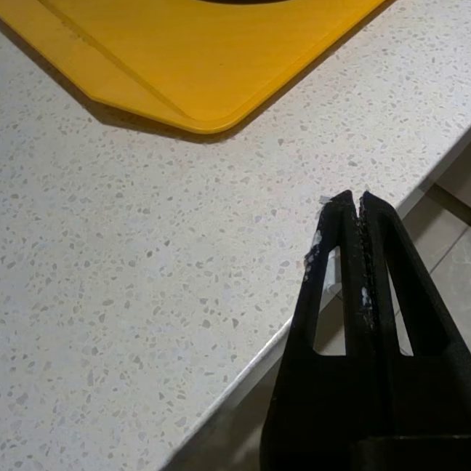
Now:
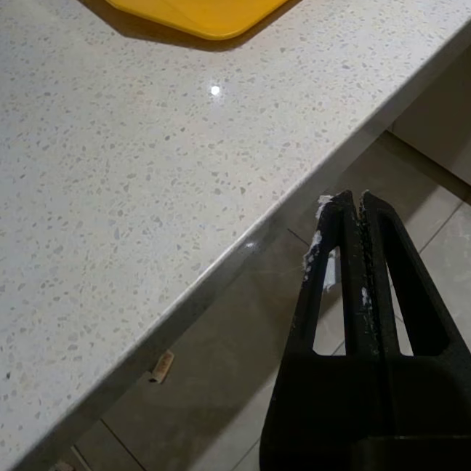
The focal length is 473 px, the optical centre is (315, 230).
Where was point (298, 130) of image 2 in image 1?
[298, 245]
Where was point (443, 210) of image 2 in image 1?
[448, 235]
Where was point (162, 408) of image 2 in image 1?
hidden
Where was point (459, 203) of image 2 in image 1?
[465, 228]
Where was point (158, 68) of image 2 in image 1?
[140, 165]
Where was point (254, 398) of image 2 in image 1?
[254, 434]
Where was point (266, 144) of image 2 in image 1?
[262, 263]
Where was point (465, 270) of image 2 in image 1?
out of view
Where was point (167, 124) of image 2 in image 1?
[149, 237]
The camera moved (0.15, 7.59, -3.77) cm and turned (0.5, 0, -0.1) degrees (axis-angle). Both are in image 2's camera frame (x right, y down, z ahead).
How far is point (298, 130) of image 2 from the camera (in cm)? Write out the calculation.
Match in image 1: (298, 245)
Lens distortion: small
With the camera's turn undone = (298, 245) rotated by (-0.5, 0, 0.1) degrees = (298, 249)
Shift in y = 249 - 130 = 119 px
Pixels from centre = 249 - 230 = 19 px
Depth = (focal length * move down - pixels from centre * move ahead) / shift = (473 * 7.59 - 19 * (-3.77)) / 119 = (3590.07 - (-71.63)) / 119 = 3661.7 / 119 = 30.8 cm
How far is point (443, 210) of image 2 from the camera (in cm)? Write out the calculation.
Match in image 1: (448, 235)
Lens distortion: small
With the camera's turn undone = (448, 235) rotated by (-0.5, 0, 0.1) degrees = (448, 239)
Shift in y = 239 - 210 = 29 px
Pixels from centre = 239 - 230 = 9 px
Depth = (focal length * move down - pixels from centre * move ahead) / shift = (473 * 7.59 - 9 * (-3.77)) / 29 = (3590.07 - (-33.93)) / 29 = 3624 / 29 = 125.0 cm
